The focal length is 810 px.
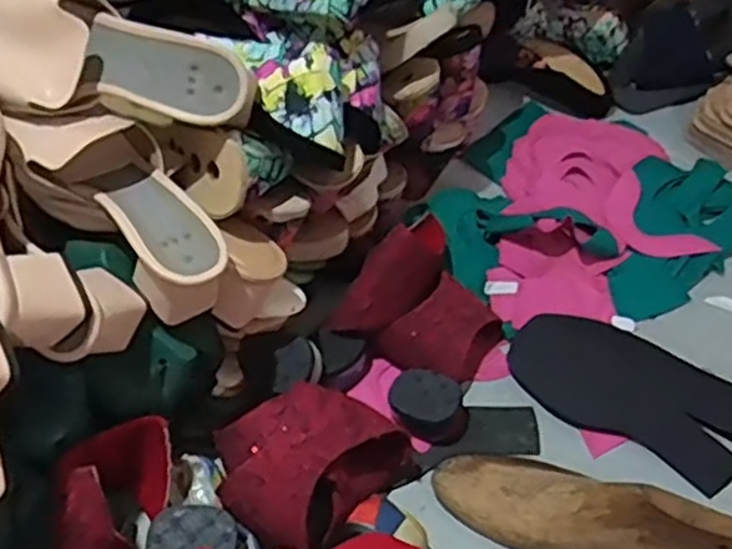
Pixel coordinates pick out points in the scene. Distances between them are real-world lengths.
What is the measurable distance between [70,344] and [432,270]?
0.32 meters

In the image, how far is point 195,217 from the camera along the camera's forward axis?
57.2 cm

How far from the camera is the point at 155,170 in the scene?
60.8 centimetres

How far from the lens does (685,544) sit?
0.57 m

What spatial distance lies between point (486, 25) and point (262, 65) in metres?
0.33

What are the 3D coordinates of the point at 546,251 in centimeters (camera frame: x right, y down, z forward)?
(18.1, -2.3, 80.3)

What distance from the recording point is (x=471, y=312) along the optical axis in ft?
2.36

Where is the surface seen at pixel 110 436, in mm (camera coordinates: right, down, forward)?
(-183, 116, 581)

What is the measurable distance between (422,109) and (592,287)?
0.24 m

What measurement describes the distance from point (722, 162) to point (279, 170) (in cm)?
57.8

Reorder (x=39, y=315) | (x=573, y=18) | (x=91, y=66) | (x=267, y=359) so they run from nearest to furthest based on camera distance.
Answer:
(x=39, y=315) < (x=91, y=66) < (x=267, y=359) < (x=573, y=18)

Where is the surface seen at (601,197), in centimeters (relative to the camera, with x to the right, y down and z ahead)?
(26.4, -8.6, 90.1)

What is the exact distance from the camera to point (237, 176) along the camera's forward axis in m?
0.58

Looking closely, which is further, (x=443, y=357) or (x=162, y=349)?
(x=443, y=357)

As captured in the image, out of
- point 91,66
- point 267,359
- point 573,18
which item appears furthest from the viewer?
point 573,18

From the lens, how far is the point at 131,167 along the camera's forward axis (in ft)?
2.02

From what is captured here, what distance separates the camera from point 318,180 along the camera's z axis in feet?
2.16

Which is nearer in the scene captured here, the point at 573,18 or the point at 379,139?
the point at 379,139

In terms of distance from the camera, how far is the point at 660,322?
0.77m

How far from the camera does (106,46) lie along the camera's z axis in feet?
1.92

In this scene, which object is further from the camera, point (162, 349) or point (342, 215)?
point (342, 215)

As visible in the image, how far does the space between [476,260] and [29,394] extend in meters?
0.43

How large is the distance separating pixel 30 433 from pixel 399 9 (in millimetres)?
555
